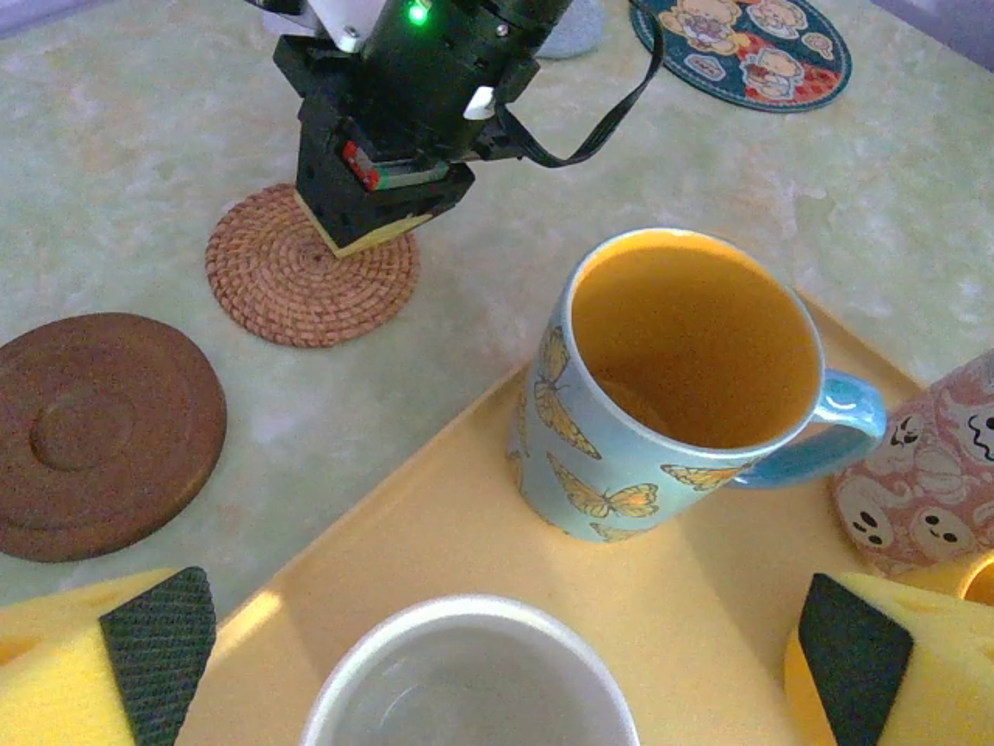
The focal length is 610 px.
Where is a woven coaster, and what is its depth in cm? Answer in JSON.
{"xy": [311, 280], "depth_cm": 31.1}
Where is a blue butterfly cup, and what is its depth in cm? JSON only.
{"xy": [668, 389], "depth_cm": 27.9}
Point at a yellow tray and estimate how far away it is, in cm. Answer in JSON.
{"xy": [451, 521], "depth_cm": 26.5}
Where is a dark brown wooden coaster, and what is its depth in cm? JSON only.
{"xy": [93, 432], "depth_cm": 25.6}
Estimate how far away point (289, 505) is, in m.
0.262
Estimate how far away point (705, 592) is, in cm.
26.8
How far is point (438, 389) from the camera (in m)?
0.298
